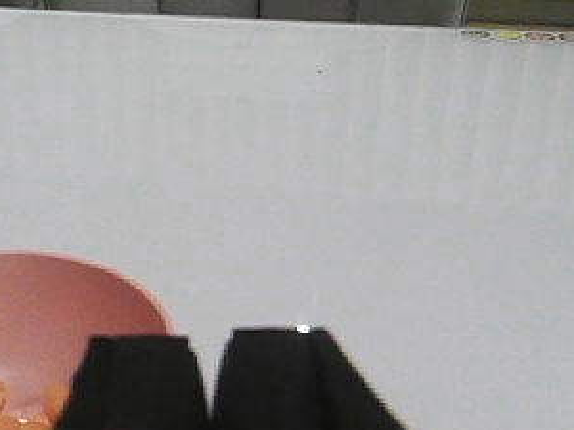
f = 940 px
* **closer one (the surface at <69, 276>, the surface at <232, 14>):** The surface at <69, 276>
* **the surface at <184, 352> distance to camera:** 106 mm
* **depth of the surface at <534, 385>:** 427 mm
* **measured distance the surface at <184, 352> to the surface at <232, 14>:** 1074 mm
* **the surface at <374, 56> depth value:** 790 mm
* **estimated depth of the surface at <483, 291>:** 488 mm
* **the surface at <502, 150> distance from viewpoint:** 641 mm
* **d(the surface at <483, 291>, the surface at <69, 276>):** 210 mm
